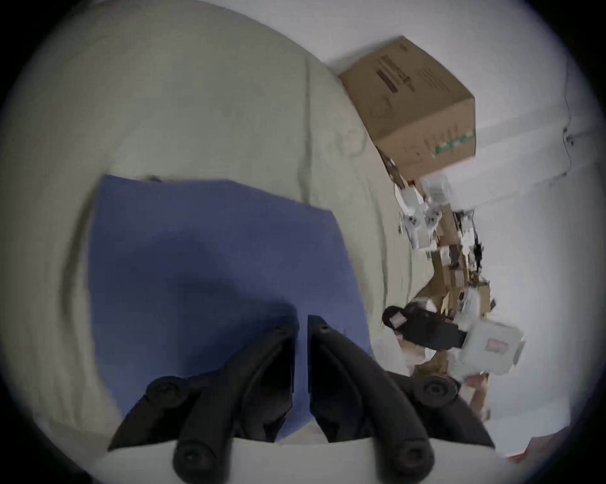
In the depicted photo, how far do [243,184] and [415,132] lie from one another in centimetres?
75.8

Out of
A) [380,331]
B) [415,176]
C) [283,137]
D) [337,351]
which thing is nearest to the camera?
[337,351]

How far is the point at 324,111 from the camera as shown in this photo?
38.6 cm

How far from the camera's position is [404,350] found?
30.71 inches

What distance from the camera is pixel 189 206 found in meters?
0.118

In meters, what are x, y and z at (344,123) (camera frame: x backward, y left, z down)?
(-0.458, -0.121, -0.349)

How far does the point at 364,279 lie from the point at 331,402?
243mm

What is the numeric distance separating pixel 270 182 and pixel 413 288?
20.71 inches

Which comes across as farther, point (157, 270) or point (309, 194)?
point (309, 194)

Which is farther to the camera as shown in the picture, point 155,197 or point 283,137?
point 283,137

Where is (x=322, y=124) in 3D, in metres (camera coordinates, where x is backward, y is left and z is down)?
(-0.347, -0.042, -0.257)

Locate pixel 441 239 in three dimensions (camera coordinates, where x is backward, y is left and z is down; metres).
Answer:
(-1.283, -1.175, -0.024)

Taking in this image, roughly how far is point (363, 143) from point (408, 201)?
0.331 metres

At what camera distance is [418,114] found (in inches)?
19.75

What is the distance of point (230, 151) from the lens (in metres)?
0.174

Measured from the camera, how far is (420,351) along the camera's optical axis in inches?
27.80

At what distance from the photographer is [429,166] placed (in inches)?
32.03

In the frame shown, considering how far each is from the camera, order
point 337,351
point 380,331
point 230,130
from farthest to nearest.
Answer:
point 380,331 > point 230,130 > point 337,351

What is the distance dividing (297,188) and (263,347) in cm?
19.7

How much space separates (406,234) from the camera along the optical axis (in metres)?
0.563

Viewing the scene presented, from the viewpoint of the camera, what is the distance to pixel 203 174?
0.482ft

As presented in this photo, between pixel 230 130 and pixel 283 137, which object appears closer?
pixel 230 130

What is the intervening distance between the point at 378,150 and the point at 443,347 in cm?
73.1
